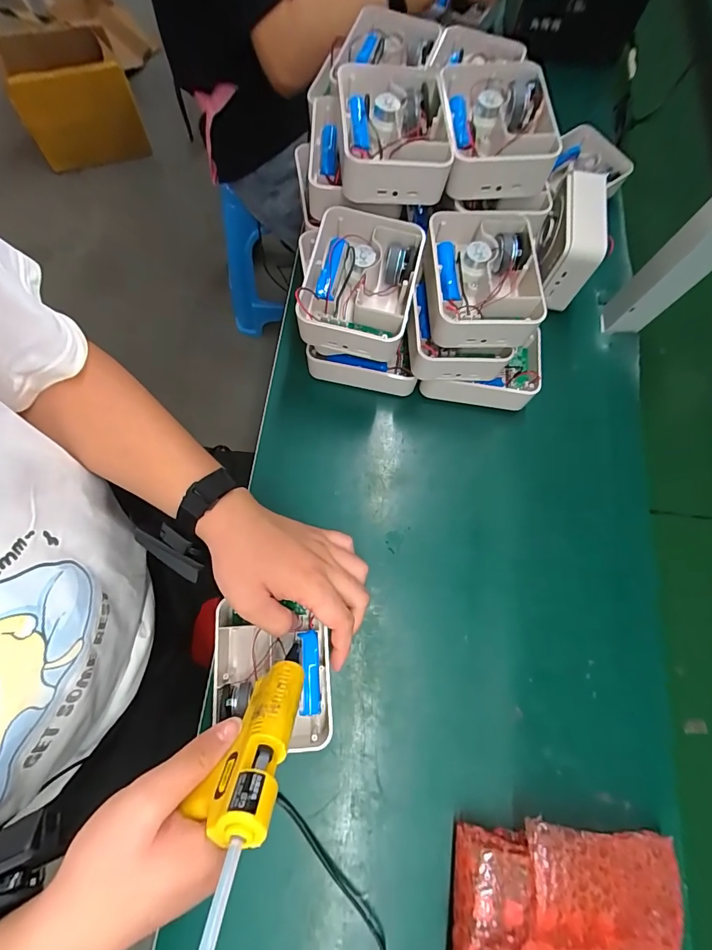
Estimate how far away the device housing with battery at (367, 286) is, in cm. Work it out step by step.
Endpoints: (374, 214), (340, 352)
Real size: about 13.7 cm
Apparent size = sqrt((374 - 340)^2 + (352 - 214)^2) = 142 px
Focal length: about 410 px
Depth = focal length * real size / apparent size = 410 * 13.7 / 142 = 39.6 cm
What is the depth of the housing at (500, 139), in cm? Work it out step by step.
Endpoints: (498, 61), (498, 199)
Real size: about 13.6 cm
Apparent size = 199 - 61 = 138 px
Depth = focal length * real size / apparent size = 410 * 13.6 / 138 = 40.4 cm
